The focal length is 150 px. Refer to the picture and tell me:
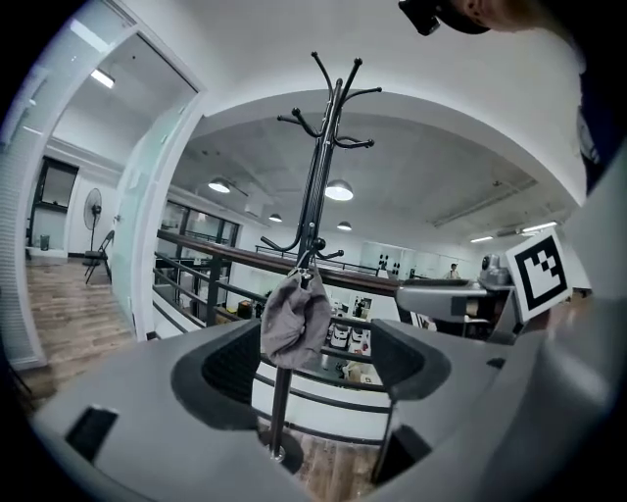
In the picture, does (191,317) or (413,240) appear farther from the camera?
(413,240)

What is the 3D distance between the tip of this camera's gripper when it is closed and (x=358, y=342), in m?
5.932

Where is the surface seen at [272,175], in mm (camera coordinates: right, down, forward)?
(-1228, -2153, 3963)

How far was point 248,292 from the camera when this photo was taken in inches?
30.71

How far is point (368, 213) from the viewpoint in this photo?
5418 millimetres

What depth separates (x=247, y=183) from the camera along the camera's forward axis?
403.9 cm

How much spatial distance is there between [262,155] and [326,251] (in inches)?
160.85

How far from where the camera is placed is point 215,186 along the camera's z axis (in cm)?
291.9

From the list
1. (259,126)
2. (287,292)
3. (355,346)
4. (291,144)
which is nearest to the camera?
(287,292)

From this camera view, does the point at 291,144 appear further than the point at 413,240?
No

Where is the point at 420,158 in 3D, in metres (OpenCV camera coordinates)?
(2.305, -1.997, 2.514)

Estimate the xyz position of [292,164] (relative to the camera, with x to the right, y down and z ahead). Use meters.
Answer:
(-0.565, -2.145, 3.380)

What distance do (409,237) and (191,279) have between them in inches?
317.86

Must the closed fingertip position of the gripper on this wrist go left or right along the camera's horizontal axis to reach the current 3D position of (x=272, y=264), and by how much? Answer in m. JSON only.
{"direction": "left", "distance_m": 0.222}

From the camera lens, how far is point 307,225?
0.359 metres

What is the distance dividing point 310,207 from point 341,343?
21.236 feet

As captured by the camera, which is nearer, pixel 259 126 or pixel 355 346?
pixel 259 126

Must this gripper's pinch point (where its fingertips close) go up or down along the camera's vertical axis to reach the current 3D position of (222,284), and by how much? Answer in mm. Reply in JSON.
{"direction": "down", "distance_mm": 163}

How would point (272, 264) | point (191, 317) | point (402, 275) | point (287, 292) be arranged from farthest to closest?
point (402, 275), point (191, 317), point (272, 264), point (287, 292)

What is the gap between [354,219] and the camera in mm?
5602

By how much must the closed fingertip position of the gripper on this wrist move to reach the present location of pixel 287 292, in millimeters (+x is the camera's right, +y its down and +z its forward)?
(-62, 31, 172)

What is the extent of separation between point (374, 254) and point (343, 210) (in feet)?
7.461

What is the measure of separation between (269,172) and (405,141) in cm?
340.9

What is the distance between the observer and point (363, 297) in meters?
6.338

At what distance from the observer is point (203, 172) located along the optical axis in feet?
11.423

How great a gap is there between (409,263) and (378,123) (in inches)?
216.85

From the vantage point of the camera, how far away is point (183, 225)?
371.3cm
